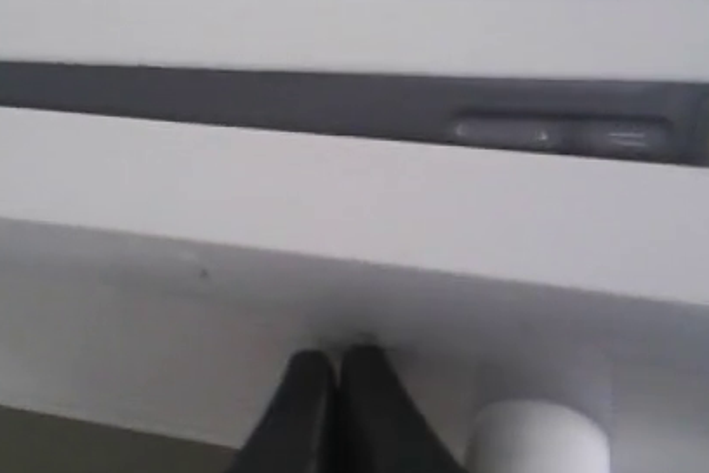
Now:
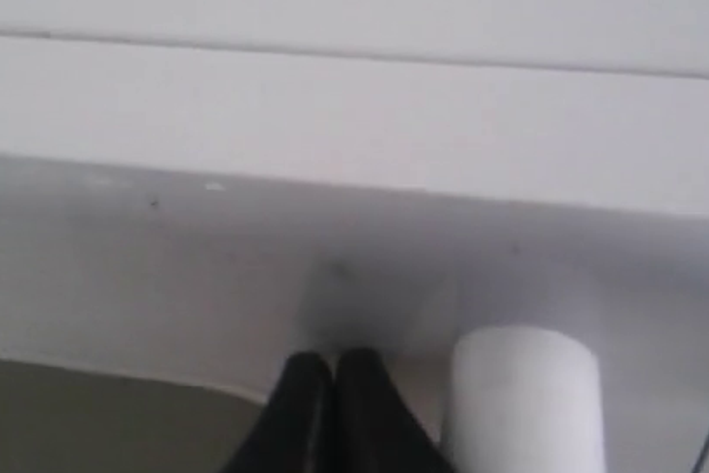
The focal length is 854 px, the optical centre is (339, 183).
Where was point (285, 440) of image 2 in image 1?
on the gripper
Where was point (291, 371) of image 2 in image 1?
on the gripper
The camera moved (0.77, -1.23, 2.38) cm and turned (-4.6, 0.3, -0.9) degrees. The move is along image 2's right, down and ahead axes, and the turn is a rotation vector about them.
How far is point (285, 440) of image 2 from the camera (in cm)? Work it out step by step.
Match in image 1: it moves with the camera, so can't triangulate
Depth by eye ≈ 9.0 cm
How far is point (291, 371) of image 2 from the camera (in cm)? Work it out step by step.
Match in image 1: it moves with the camera, so can't triangulate
Depth by eye ≈ 10.7 cm
